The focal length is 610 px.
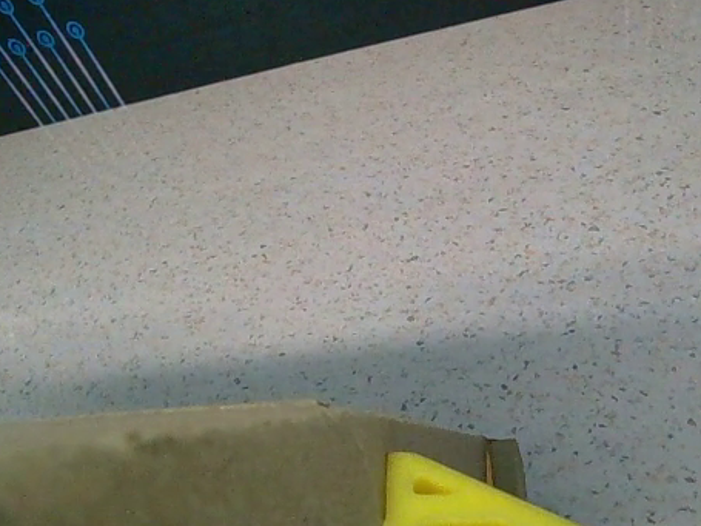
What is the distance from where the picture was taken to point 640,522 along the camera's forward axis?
219 millimetres

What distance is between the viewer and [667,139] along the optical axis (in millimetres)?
351

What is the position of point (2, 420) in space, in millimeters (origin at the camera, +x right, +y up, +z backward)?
(-212, -96, -371)

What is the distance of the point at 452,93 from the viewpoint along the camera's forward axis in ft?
1.511

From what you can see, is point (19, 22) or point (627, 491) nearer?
point (627, 491)

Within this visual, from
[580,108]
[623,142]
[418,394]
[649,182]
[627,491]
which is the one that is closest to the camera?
[627,491]

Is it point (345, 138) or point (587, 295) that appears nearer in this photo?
point (587, 295)

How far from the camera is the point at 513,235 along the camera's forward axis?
339 millimetres

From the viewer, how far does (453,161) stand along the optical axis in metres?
0.403

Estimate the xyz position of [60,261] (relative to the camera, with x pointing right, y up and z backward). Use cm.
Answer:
(-22.5, 0.1, -47.7)

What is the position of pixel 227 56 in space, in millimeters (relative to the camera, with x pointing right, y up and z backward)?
(-120, 201, -592)

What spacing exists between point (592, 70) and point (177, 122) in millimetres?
369

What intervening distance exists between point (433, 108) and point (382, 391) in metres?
0.243

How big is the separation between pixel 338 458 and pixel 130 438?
31mm

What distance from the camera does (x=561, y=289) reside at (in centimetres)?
30.3

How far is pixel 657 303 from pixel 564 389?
0.209ft

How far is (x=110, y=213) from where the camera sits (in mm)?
501

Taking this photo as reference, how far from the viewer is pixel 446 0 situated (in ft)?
1.713

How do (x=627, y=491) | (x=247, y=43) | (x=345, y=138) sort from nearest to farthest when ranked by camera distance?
(x=627, y=491), (x=345, y=138), (x=247, y=43)

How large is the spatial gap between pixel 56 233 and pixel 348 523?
0.505 meters

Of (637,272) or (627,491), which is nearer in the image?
(627,491)

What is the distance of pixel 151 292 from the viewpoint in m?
0.411
